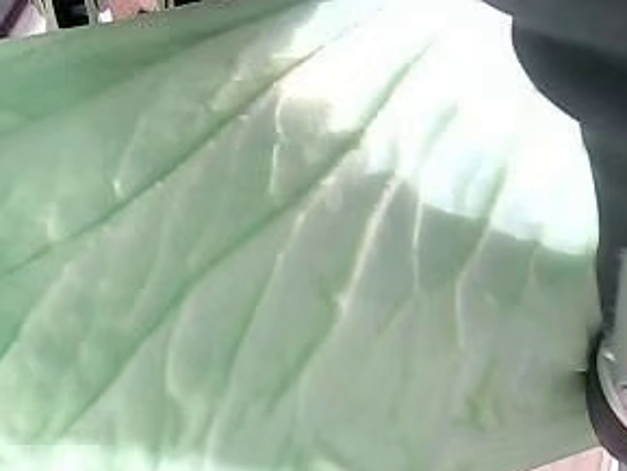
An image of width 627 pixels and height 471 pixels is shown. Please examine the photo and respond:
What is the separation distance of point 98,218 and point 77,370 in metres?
0.029

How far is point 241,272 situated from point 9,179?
0.049m

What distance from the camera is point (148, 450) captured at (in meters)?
0.118

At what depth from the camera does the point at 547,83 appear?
73 millimetres

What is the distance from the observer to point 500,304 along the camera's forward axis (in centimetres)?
13.1

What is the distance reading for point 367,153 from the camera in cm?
13.9

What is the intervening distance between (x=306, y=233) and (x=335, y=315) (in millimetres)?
17

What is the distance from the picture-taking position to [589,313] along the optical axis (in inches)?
5.07

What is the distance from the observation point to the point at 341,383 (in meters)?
0.126

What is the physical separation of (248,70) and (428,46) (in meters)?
0.038

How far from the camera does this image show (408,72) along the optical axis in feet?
0.469

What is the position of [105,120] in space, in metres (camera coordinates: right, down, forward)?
(-0.042, -0.023, 0.133)

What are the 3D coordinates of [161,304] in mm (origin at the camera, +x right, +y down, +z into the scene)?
(-29, 13, 125)

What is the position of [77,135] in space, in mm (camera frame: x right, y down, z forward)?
(-48, -20, 132)

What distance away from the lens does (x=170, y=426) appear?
0.120 m

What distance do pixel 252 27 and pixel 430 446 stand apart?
9.0 centimetres

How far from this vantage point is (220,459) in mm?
120

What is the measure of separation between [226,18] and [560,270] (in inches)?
3.26
